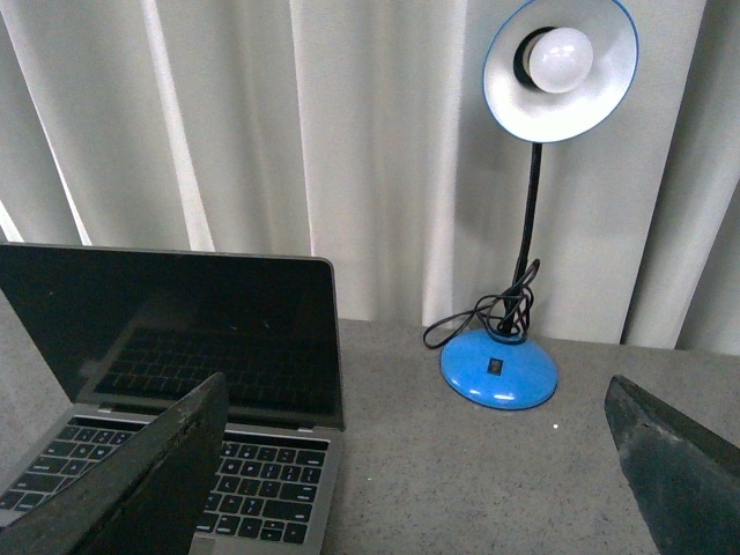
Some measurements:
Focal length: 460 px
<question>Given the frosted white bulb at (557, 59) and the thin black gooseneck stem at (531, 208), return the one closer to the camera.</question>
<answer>frosted white bulb</answer>
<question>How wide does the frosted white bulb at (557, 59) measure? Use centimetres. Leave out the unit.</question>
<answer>4.8</answer>
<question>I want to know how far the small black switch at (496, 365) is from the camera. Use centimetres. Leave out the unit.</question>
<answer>52.7</answer>
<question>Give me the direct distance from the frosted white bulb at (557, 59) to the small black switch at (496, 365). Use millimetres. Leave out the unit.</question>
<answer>319</answer>
